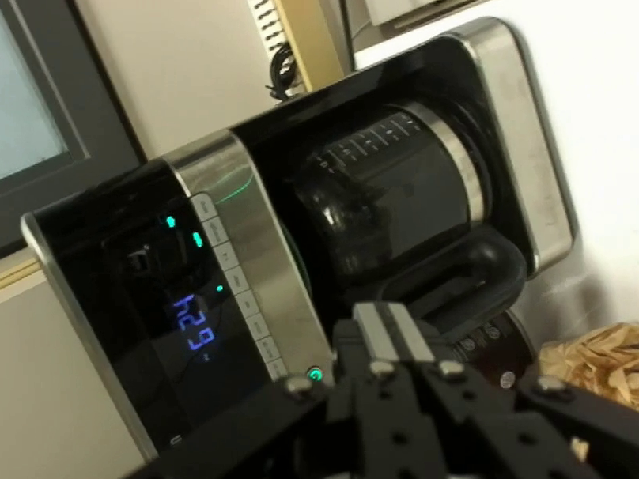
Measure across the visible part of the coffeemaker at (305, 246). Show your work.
Physical size ~ 33.7 cm
Edge pixels: (83, 343), (548, 142)
Size in pixels = sqrt((548 - 83)**2 + (343 - 142)**2) = 507 px
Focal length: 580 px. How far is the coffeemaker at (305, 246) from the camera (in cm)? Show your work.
Depth = focal length * physical size / size in pixels = 580 * 33.7 / 507 = 38.6 cm
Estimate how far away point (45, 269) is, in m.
0.324
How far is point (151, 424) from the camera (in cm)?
35.7
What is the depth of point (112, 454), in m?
0.648
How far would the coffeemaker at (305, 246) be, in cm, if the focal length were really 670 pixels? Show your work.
Depth = focal length * physical size / size in pixels = 670 * 33.7 / 507 = 44.5 cm
